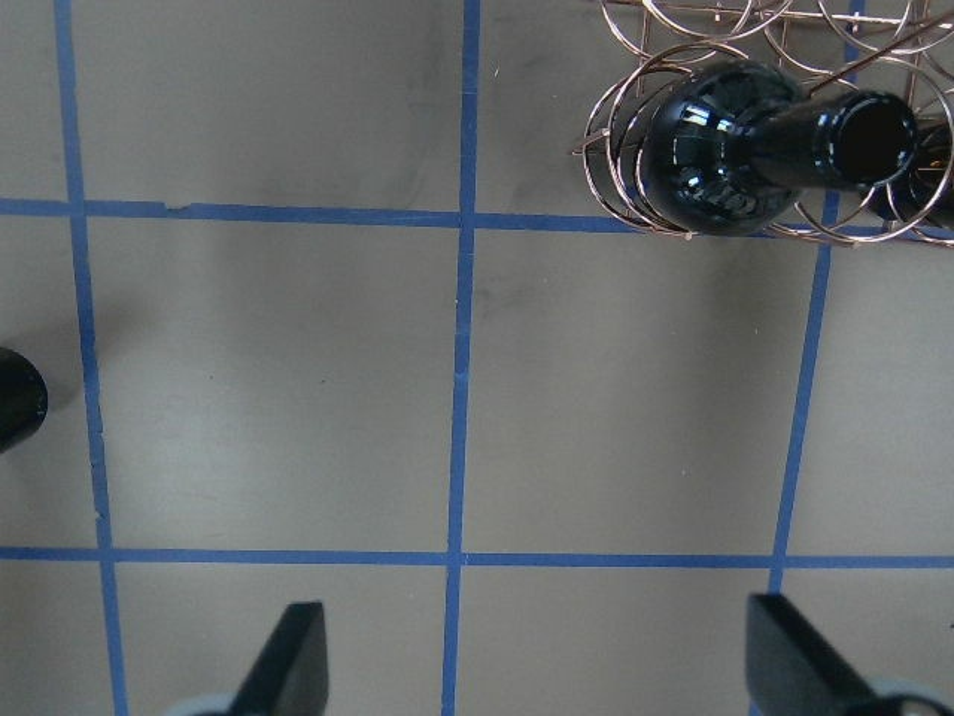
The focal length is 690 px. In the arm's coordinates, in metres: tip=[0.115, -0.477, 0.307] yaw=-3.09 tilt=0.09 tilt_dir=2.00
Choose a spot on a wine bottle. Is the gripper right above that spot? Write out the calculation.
Wine bottle: pixel (737, 140)
Where the gripper would land: (484, 366)
Offset right in the image ≈ 0.089 m
Offset up in the image ≈ 0.121 m
Image right, in the arm's axes = (cos(yaw), sin(yaw)) = (cos(-3.09), sin(-3.09)) = (-0.999, -0.052)
Image up, in the arm's axes = (-sin(yaw), cos(yaw)) = (0.052, -0.999)
Move = offset right · image right + offset up · image up = 0.089 · (-0.999, -0.052) + 0.121 · (0.052, -0.999) = (-0.083, -0.126) m
Target = tip + move = (0.115, -0.477) + (-0.083, -0.126) = (0.032, -0.603) m
Distance to move = √((-0.083)² + (-0.126)²) = 0.151 m
Lined up (within 0.02 m)? 0.151 ≥ 0.02, so no
